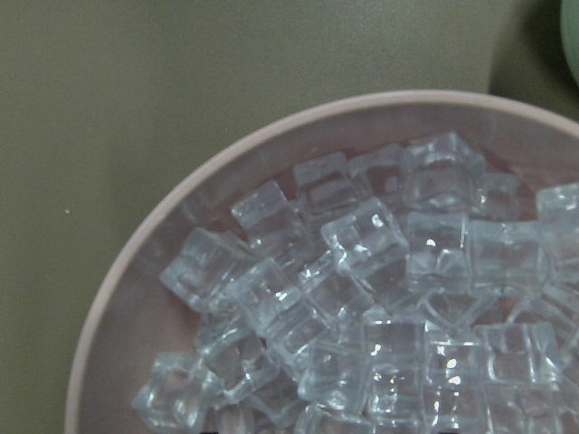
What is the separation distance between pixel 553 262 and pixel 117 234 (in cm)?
19.4

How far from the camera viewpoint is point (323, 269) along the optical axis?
0.531 feet

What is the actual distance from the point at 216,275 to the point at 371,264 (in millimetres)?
59

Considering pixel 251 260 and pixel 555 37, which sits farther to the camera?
pixel 555 37

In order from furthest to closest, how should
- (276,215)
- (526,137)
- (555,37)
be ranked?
1. (555,37)
2. (276,215)
3. (526,137)

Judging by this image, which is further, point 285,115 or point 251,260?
point 285,115

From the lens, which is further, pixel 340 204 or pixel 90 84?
pixel 90 84

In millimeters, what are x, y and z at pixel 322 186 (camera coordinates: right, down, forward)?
(12, -11, 156)

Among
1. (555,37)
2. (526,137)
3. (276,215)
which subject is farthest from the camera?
(555,37)

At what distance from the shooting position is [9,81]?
0.210 meters

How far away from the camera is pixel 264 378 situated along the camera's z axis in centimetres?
16.6

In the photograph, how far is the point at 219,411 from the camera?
166 mm

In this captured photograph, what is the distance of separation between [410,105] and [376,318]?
8.7cm

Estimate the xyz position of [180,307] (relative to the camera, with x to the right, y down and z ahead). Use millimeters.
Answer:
(-42, 35, 159)

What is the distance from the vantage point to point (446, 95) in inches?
4.47

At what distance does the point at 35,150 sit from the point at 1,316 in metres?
0.089

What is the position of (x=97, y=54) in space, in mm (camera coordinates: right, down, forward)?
(-97, -81, 209)

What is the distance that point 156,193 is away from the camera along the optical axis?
0.213 meters

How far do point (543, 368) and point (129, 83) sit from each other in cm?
22.2

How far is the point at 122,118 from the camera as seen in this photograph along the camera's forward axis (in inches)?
8.31

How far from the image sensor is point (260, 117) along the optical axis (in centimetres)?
21.1

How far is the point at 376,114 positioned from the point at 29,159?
0.598ft

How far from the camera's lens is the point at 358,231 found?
158 mm
